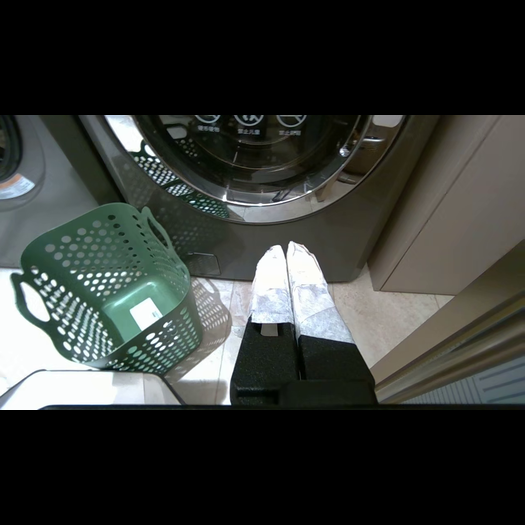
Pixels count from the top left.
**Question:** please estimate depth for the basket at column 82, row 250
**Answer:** Somewhere near 69.7 cm.

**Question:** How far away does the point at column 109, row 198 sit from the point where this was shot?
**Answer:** Approximately 69.3 cm.

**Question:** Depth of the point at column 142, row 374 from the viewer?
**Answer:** It's about 51.7 cm away.

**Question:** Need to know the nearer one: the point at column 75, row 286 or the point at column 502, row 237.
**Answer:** The point at column 502, row 237 is nearer the lens.

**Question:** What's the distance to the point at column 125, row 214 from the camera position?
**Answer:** Depth: 69.7 cm.

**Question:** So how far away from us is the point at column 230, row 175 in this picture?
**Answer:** Estimated at 56.2 cm.

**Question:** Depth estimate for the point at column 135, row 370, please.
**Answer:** Depth: 56.4 cm.

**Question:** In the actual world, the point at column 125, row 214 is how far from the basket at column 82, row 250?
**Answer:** Around 15.1 cm.

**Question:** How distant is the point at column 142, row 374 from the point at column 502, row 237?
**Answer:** Around 84.9 cm, point to point.

